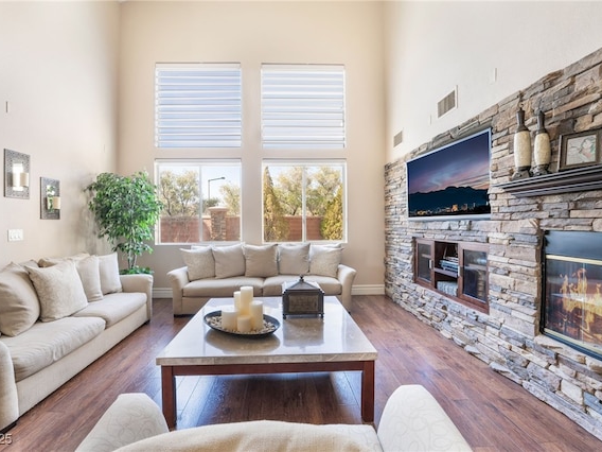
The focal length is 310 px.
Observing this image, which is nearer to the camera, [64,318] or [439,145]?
[64,318]

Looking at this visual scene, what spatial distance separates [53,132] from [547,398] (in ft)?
17.5

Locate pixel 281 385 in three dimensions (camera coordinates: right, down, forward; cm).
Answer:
(-15, 122, 239)

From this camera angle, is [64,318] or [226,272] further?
[226,272]

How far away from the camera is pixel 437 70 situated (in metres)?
3.75

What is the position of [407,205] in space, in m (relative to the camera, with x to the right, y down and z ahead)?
(1.48, -0.28, 4.42)

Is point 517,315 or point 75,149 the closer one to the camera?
point 517,315

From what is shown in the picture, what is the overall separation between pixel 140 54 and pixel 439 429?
6.36 metres

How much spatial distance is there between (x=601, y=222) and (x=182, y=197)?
17.0 feet

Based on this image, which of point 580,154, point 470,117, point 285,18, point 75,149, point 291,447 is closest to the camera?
point 291,447

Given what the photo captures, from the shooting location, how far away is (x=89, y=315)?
285 cm

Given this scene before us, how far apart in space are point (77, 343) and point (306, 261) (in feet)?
10.0

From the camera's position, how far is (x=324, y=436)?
2.25 feet

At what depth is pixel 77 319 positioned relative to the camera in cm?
266

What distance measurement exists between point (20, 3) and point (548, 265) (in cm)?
536

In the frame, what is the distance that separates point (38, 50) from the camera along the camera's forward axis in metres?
3.40

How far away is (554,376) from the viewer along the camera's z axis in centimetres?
215

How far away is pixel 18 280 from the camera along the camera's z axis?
249 cm

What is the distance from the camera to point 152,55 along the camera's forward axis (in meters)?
5.25

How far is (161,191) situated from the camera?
535cm

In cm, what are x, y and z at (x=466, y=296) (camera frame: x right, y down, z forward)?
(166, 71, 321)

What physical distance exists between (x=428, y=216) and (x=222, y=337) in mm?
2810

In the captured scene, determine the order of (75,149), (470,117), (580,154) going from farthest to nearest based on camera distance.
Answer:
(75,149) > (470,117) > (580,154)
